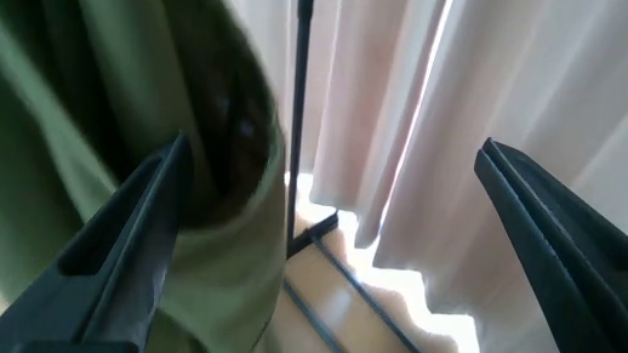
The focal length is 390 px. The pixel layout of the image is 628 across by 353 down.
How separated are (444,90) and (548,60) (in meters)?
0.17

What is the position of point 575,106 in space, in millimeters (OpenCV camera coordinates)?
(378, -102, 571)

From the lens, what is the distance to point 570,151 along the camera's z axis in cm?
60.6

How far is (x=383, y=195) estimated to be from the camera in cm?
97.8

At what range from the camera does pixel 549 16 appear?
1.728ft

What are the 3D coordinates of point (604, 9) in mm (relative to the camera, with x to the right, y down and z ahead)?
(358, -207, 485)

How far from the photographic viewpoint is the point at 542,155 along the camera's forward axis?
2.109 ft

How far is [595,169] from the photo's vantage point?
587 mm

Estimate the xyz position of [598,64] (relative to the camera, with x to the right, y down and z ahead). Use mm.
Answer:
(376, -148, 522)

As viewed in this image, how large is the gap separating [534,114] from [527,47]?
0.362 ft

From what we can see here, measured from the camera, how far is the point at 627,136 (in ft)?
1.75

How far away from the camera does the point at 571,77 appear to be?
55.4 cm

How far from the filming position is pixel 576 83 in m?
0.55

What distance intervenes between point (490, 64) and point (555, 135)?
0.15 meters

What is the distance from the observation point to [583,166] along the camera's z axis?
0.60 meters
